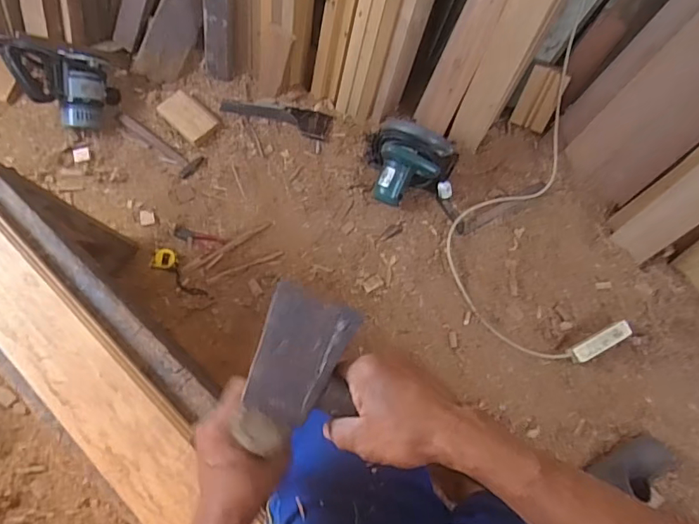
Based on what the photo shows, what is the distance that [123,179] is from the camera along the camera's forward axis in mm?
1435

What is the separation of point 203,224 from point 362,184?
0.467 m

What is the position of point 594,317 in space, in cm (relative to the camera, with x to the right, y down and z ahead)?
(64.1, 14.6, 128.7)

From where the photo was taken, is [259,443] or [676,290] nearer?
[259,443]

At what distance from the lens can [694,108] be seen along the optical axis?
1213mm

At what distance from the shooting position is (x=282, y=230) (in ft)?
4.594

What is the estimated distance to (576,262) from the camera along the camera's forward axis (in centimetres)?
131.9

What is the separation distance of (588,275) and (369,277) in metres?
0.580

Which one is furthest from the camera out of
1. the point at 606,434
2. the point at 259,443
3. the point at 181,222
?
the point at 181,222

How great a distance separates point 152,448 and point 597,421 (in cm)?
108.0

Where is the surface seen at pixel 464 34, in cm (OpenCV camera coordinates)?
(28.0, -55.6, 120.3)

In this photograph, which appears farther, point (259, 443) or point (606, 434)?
point (606, 434)

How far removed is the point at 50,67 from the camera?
1327 millimetres

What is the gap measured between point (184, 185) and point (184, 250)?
20.4 cm

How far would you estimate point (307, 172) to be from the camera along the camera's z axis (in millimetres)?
1441

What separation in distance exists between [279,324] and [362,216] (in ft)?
3.273

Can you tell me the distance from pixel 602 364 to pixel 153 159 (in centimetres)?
136.7

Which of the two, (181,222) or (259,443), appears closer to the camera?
(259,443)

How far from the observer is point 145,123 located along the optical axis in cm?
148.1

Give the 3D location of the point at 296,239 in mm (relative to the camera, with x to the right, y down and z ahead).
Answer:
(-148, -64, 1390)

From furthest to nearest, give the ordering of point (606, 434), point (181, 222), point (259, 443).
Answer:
point (181, 222), point (606, 434), point (259, 443)

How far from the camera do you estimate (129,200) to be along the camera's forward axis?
4.641 ft

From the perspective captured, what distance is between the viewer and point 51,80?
1343 millimetres
